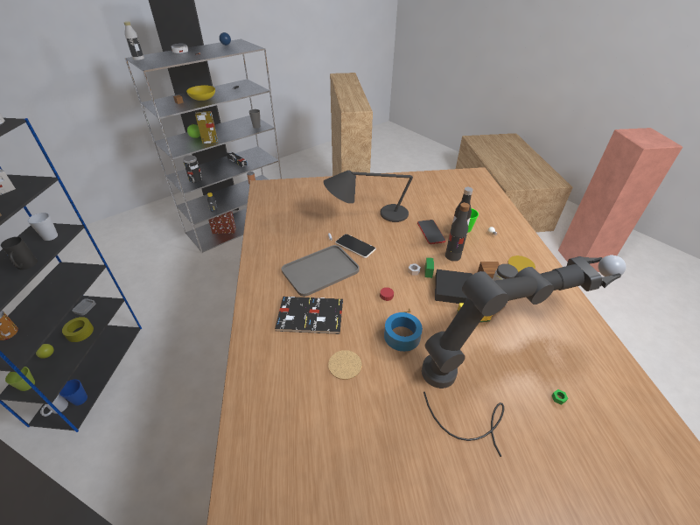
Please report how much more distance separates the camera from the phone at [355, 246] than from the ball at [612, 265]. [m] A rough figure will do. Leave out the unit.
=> 0.43
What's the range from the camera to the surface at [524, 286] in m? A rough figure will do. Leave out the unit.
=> 1.02
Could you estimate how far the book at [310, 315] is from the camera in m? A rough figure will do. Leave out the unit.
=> 1.26
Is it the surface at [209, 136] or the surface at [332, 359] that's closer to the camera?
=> surface at [332, 359]
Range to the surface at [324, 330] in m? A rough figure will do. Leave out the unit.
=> 1.22
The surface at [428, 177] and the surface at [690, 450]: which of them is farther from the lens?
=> surface at [428, 177]
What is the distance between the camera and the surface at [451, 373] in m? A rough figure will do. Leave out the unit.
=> 1.08
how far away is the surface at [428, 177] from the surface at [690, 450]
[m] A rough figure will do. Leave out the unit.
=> 1.40
